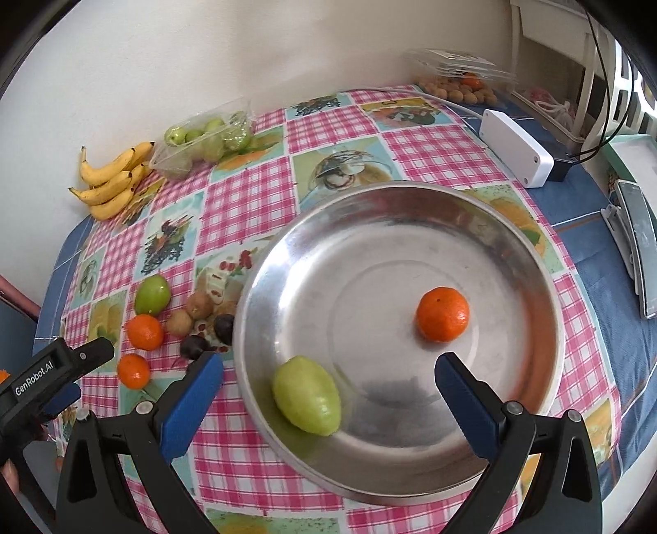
quick q: the surface at (349, 206) under 400 mm from the cam? True or false?
=> true
How do the surface at (345, 461) and the surface at (367, 362) compare, which is closer to the camera? Answer in a sentence.
=> Comparing how far the surface at (345, 461) and the surface at (367, 362) are from the camera, the nearer is the surface at (345, 461).
How distant is the surface at (367, 362) from the surface at (274, 256) (mm)? Answer in a sentence.
=> The distance separating the surface at (274, 256) and the surface at (367, 362) is roughly 106 mm.
Check which of the surface at (274, 256) and the surface at (280, 218) is farther from the camera. Answer in a sentence.
=> Of the two, the surface at (274, 256) and the surface at (280, 218), the farther is the surface at (280, 218).
